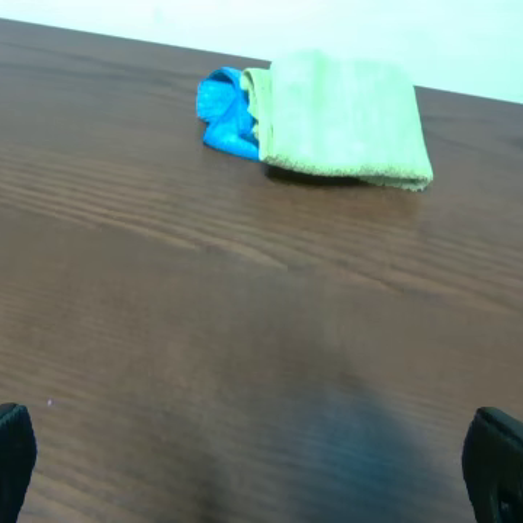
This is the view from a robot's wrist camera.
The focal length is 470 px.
Prompt: what is distance of the blue cloth at <223, 114> to the camera
Response: 42.4 cm, roughly.

Prompt: How far left or right should I steer the arm to line up with the blue cloth at <223, 114>?
Response: 2.0 cm left, more or less.

Prompt: How far ahead along the tool axis is the green cloth at <333, 108> from the TCP?
Response: The green cloth at <333, 108> is 32.7 cm ahead.

Prompt: If the end effector should aim straight at the green cloth at <333, 108>, what in-plane move is needed?
Response: 7.1 cm right and 1.6 cm up should do it.

